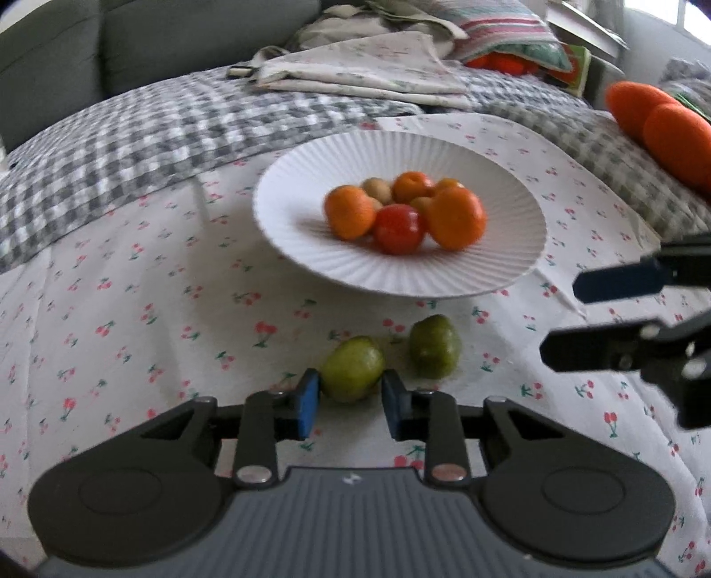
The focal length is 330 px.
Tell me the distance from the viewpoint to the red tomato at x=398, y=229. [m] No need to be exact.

About 0.21 m.

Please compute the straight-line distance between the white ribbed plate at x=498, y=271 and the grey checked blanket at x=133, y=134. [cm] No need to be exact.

Somewhere around 39 cm.

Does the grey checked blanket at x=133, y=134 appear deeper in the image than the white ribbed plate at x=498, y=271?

Yes

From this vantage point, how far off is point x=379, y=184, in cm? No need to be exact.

Looks like 25 cm.

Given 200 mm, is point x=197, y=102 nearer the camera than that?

No

